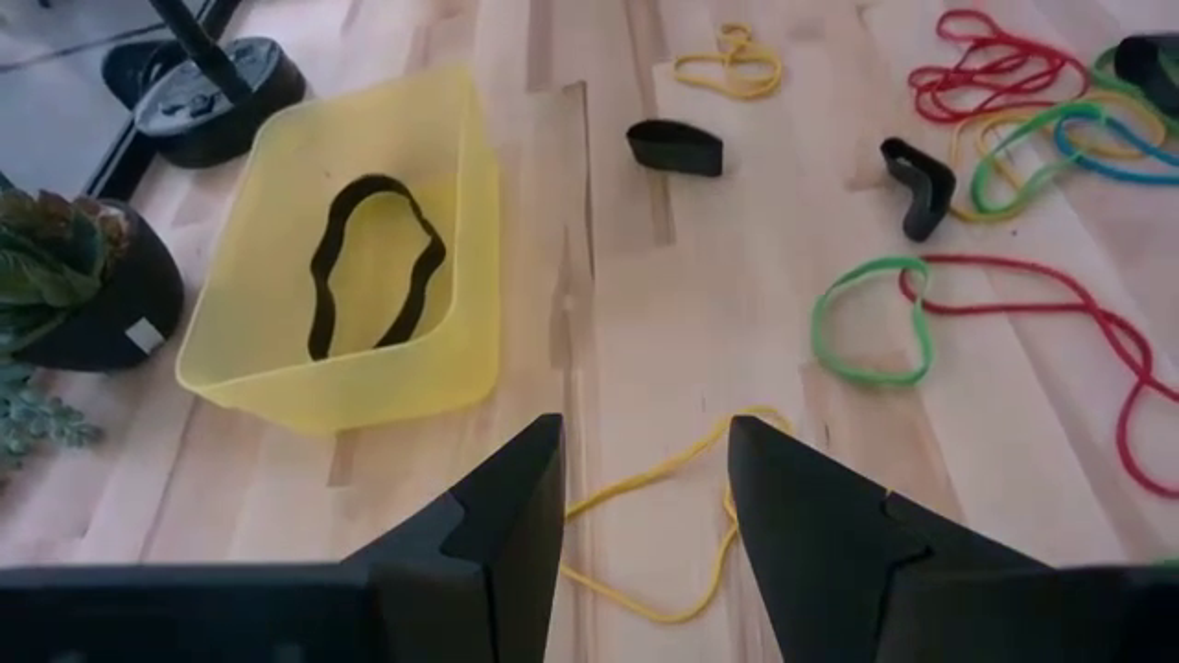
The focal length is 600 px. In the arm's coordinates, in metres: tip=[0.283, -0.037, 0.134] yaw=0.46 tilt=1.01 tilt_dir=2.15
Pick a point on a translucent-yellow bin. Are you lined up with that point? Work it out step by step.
Translucent-yellow bin: at (402, 129)
Where the gripper would land if it went straight down: (695, 611)
Gap right in the image ≈ -0.144 m
Gap up in the image ≈ 0.262 m
Image right, in the arm's axes = (cos(yaw), sin(yaw)) = (cos(0.46), sin(0.46)) = (0.896, 0.444)
Image up, in the arm's axes = (-sin(yaw), cos(yaw)) = (-0.444, 0.896)
Move = gap right * image right + gap up * image up = -0.144 * (0.896, 0.444) + 0.262 * (-0.444, 0.896) = (-0.245, 0.171) m
New position = tip + move = (0.283, -0.037) + (-0.245, 0.171) = (0.038, 0.134) m
Length of the move = sqrt((-0.245)^2 + 0.171^2) = 0.299 m
Lined up (within 0.02 m)? 0.299 >= 0.02, so no
